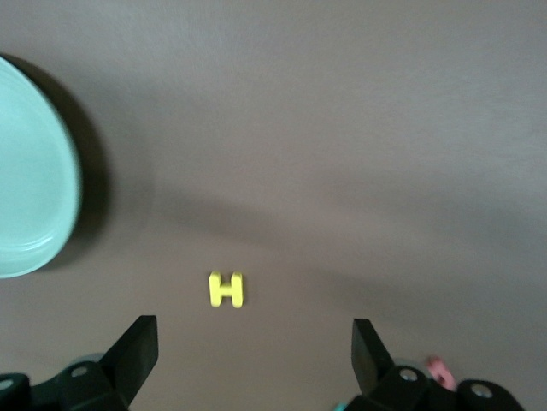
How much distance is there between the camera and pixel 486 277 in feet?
0.928

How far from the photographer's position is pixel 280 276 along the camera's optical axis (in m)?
0.299

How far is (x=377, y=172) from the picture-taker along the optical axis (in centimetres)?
26.5

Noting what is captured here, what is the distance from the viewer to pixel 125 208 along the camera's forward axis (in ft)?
0.960

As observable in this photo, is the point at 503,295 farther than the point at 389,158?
Yes

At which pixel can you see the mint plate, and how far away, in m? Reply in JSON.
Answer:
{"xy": [30, 180], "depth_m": 0.288}

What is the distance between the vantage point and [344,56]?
0.243m

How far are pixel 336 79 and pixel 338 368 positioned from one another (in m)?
0.264

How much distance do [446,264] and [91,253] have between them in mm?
320

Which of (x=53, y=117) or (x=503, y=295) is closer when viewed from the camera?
(x=53, y=117)

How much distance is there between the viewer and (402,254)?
283 millimetres

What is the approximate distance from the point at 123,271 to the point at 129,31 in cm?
20.6

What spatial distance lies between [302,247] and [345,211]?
0.048m

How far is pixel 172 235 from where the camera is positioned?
11.67 inches

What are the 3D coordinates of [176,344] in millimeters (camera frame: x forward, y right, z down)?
(330, -100, 135)

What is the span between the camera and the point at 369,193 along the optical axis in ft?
0.886

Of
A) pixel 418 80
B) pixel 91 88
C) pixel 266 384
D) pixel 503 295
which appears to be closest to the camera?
pixel 418 80

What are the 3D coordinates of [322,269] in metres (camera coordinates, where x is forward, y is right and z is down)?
(0.293, 0.041, 0.053)
